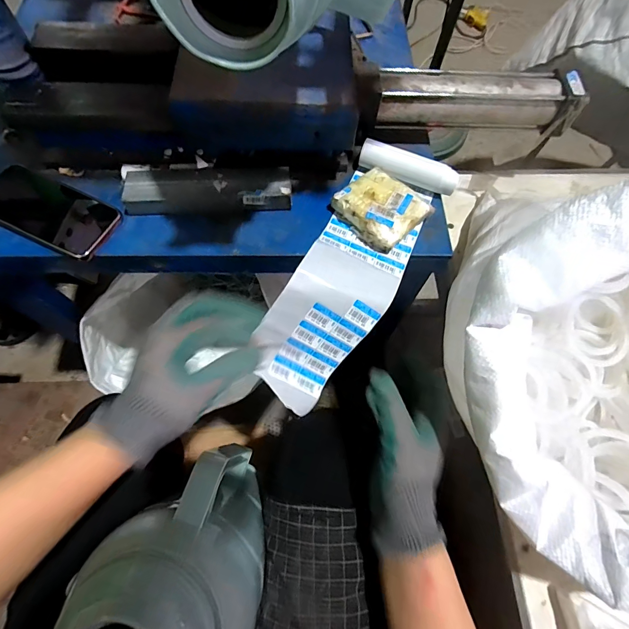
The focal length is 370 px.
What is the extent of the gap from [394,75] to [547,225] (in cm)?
31.5

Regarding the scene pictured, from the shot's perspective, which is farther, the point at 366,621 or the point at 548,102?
the point at 548,102

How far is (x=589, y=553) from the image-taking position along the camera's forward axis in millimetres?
263

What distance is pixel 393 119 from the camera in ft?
1.62

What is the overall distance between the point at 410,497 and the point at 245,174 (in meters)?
0.40

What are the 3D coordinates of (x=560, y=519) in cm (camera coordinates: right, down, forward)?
(18.0, 15.0, 27.1)

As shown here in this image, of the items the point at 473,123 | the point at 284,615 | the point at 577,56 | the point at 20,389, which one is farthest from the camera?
the point at 20,389

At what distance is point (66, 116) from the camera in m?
0.45

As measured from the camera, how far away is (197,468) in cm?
30.9

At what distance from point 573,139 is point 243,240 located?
3.418 feet

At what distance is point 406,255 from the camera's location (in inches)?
18.08

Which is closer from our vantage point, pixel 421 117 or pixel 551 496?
pixel 551 496

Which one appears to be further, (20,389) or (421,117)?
(20,389)

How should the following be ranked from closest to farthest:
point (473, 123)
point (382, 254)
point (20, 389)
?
point (382, 254), point (473, 123), point (20, 389)

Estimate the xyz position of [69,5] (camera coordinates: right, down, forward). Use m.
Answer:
(-0.425, -0.535, 0.643)

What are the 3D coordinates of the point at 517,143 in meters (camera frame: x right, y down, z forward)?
(0.797, -0.671, 1.455)

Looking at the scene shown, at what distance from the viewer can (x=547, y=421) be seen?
308 millimetres

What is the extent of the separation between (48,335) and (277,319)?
103.9 centimetres

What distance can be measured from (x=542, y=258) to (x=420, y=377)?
0.18 metres

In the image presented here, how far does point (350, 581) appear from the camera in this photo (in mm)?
357

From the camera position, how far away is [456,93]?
47.0 centimetres

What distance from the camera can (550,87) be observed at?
48.1cm

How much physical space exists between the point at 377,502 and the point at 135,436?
0.21 m
